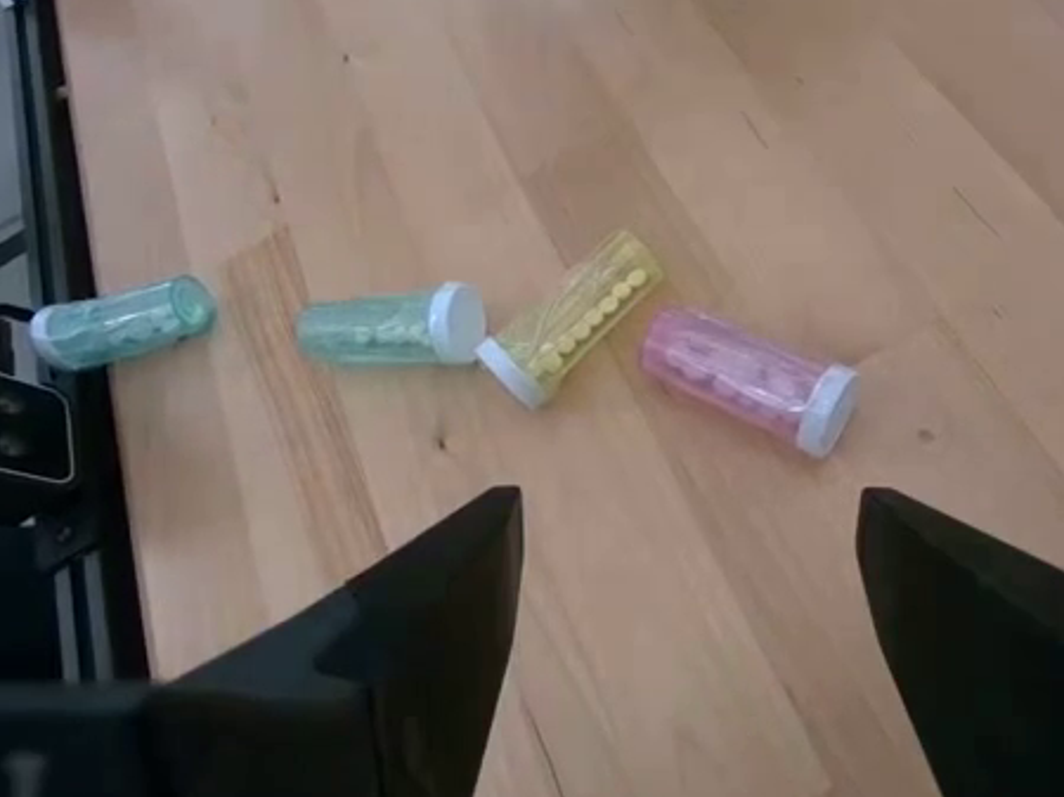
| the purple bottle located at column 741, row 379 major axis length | 2.5 inches |
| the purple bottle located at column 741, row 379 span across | 0.9 inches |
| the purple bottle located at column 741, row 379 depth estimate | 8.8 inches |
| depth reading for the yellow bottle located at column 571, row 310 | 9.9 inches |
